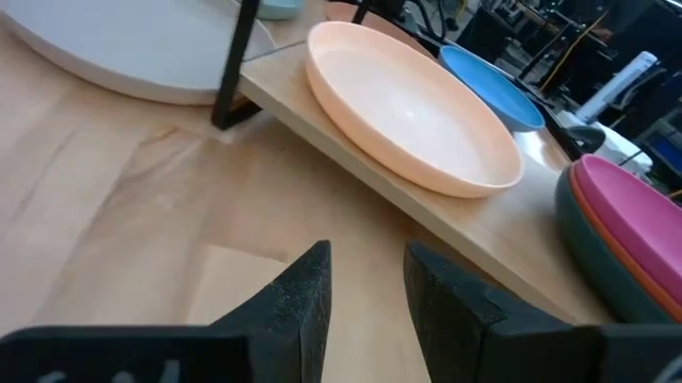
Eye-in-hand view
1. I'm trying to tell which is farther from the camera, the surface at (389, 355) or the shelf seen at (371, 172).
shelf seen at (371, 172)
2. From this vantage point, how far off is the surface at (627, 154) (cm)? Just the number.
203.9
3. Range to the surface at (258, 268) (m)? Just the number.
0.172
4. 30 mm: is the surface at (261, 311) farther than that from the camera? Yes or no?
Yes.
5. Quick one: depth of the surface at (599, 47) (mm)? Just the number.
3286
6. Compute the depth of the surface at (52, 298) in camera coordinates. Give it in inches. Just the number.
4.9
